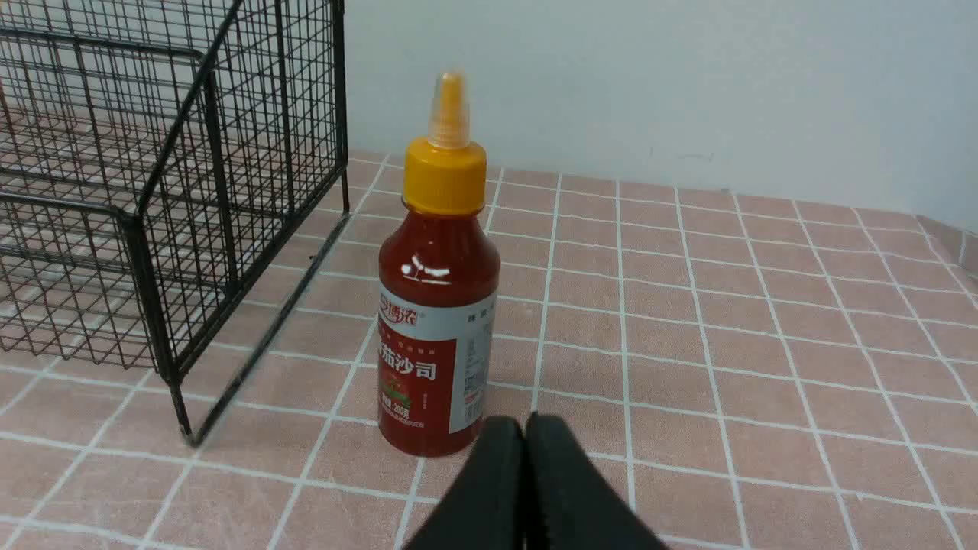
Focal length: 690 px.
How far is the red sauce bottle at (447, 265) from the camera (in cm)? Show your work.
True span ≈ 4.9 cm
Edge pixels: (378, 265), (499, 266)
Span in pixels = sqrt((499 - 378)^2 + (266 - 265)^2) = 121 px
Distance = focal length * true span / span in pixels = 690 * 4.9 / 121 = 27.9 cm
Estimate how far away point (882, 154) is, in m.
0.575
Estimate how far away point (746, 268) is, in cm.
50.0
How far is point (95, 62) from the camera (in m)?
0.565
